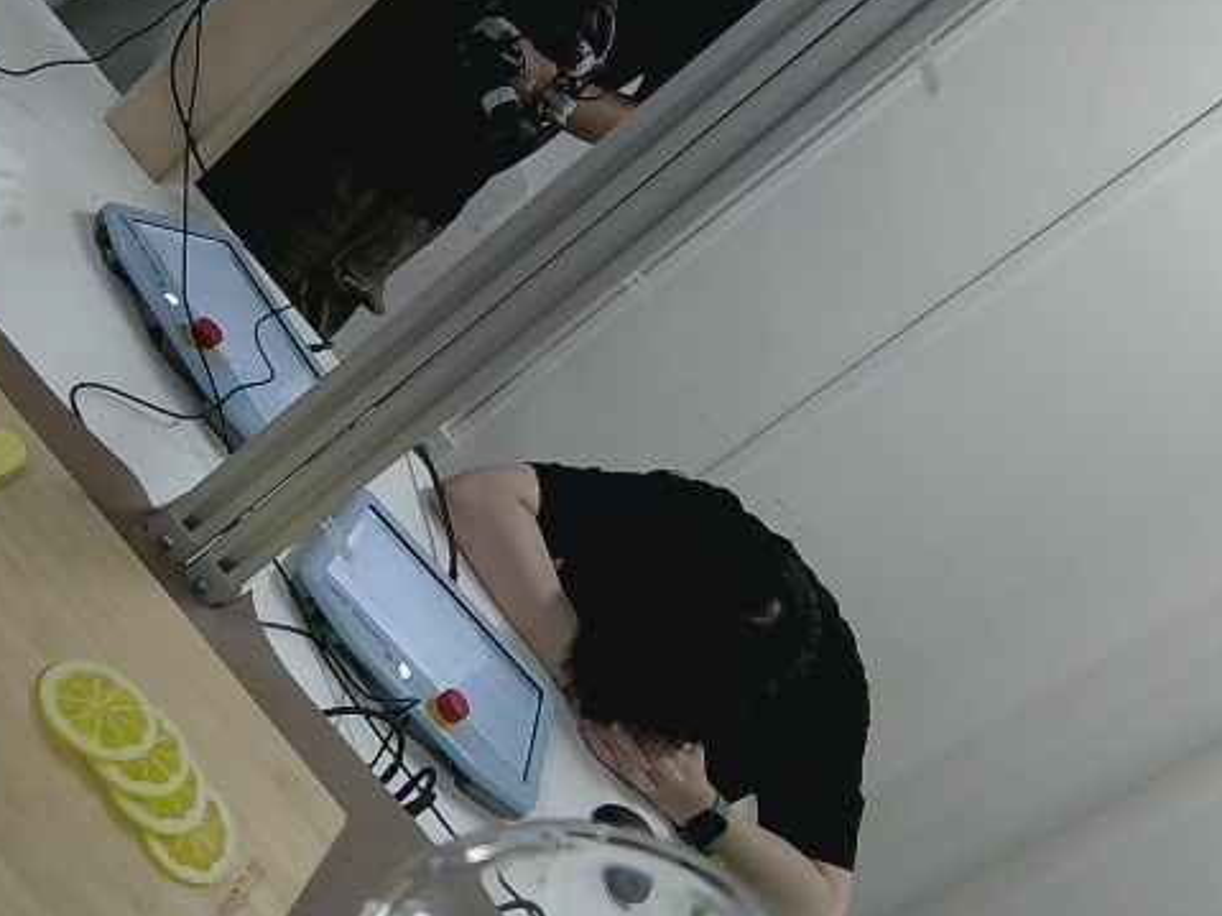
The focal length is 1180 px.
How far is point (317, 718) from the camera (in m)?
0.717
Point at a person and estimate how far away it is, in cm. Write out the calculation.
Position in the image: (710, 628)
Edge pixels: (542, 461), (856, 854)
Apparent span = sqrt((856 - 542)^2 + (854 - 461)^2) = 503 px
Real span: about 59.4 cm
Distance = focal length * real span / apparent span = 1180 * 59.4 / 503 = 139.3 cm
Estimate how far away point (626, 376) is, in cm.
256.7
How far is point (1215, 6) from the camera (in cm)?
214.6
